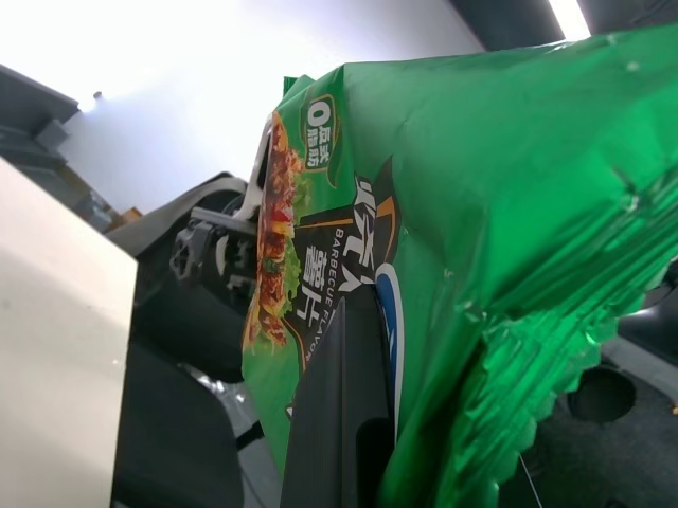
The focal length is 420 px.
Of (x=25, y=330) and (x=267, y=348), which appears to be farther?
(x=25, y=330)

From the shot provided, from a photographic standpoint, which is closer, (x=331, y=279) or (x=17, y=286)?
(x=331, y=279)

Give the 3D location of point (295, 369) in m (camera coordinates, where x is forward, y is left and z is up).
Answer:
(0.138, 0.014, -0.037)

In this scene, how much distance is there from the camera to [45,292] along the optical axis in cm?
46.6

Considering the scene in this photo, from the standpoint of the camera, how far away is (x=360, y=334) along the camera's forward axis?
0.247 feet

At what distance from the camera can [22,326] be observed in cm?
39.5

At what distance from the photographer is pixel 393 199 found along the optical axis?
0.083 meters

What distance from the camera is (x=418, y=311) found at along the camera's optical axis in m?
0.068

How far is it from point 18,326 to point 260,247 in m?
0.342

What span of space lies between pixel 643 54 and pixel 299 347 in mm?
115

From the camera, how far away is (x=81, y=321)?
481mm

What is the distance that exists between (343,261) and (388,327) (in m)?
0.042

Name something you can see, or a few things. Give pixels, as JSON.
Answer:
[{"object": "green chip bag", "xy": [477, 243]}]

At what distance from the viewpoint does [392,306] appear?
0.077 metres

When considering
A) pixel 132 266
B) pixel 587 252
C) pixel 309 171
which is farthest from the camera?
pixel 132 266

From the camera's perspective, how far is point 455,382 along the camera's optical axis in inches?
2.41

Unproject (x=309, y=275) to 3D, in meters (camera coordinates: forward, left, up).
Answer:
(0.140, 0.009, -0.006)
